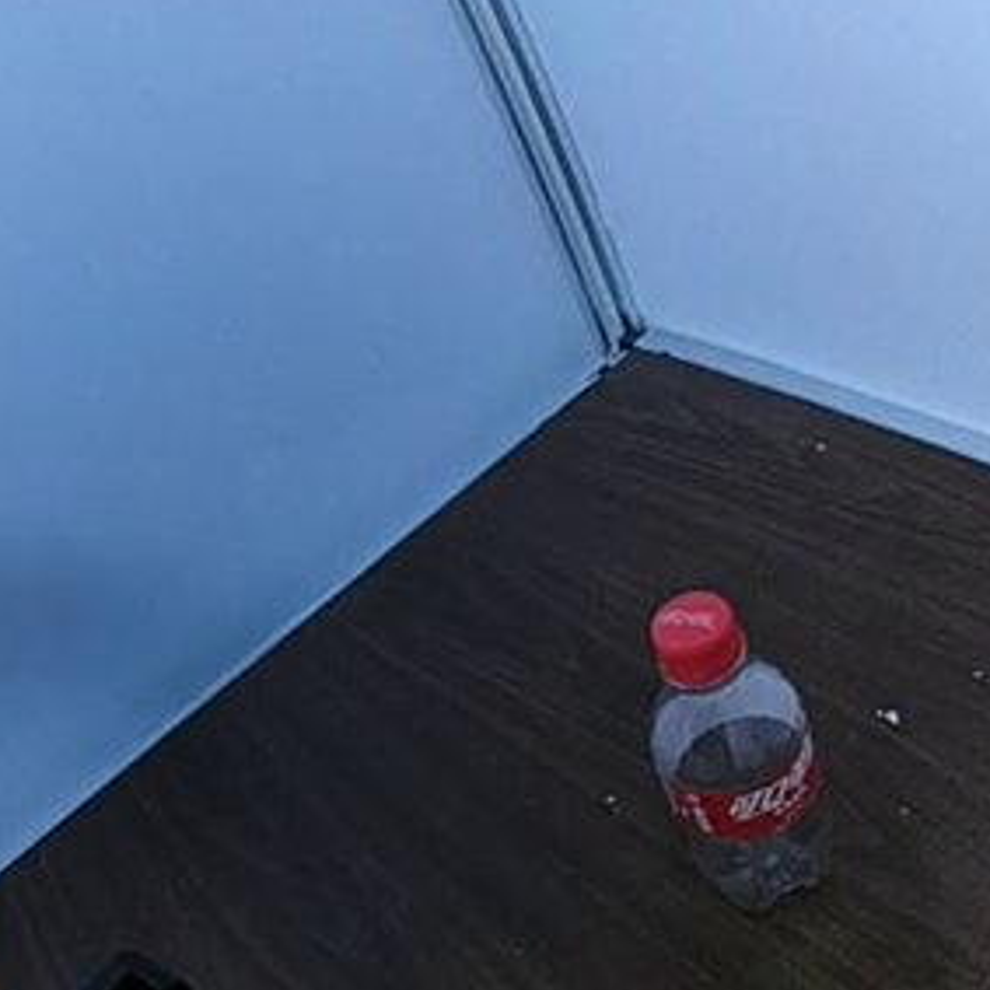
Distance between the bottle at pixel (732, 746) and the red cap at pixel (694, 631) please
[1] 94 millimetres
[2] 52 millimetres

[2] 52 millimetres

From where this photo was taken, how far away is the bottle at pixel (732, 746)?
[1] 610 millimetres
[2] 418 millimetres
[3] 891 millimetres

[2] 418 millimetres

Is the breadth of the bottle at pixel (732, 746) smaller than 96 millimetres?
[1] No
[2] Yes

[2] Yes

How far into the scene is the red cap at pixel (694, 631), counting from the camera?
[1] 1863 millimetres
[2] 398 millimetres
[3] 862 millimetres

[2] 398 millimetres

